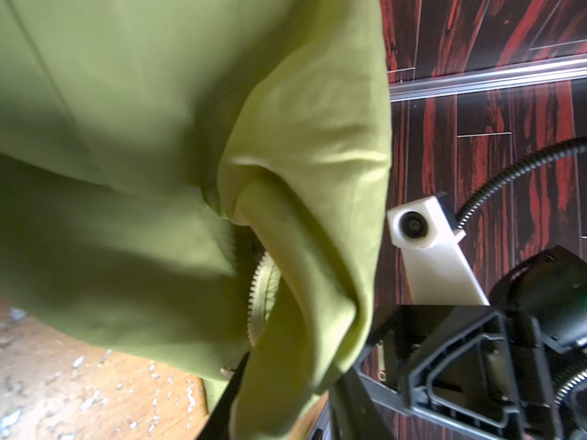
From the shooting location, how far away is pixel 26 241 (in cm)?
8.8

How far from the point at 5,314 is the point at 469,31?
2.422ft

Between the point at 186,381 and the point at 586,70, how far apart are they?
91.1cm

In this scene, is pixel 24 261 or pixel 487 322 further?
pixel 487 322

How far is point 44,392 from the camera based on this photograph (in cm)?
9.7

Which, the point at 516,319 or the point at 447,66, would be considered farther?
the point at 447,66

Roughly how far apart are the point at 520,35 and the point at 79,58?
2.458 feet

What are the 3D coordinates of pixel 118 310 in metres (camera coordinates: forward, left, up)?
(0.110, 0.077, -0.037)

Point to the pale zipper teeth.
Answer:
[258,298]

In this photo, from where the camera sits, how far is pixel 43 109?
0.256 feet

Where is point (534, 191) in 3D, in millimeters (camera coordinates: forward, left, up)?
(567, -541, 60)

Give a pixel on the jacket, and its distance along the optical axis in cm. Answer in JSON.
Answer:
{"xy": [116, 149], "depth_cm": 9.7}

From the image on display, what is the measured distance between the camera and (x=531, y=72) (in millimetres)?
588

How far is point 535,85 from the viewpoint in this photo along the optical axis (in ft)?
1.97

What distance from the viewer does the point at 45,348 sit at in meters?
0.10

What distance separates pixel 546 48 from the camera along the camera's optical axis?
542mm

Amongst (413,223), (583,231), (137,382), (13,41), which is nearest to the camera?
(13,41)

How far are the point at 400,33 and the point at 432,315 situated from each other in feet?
1.89

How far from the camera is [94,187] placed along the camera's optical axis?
0.329ft
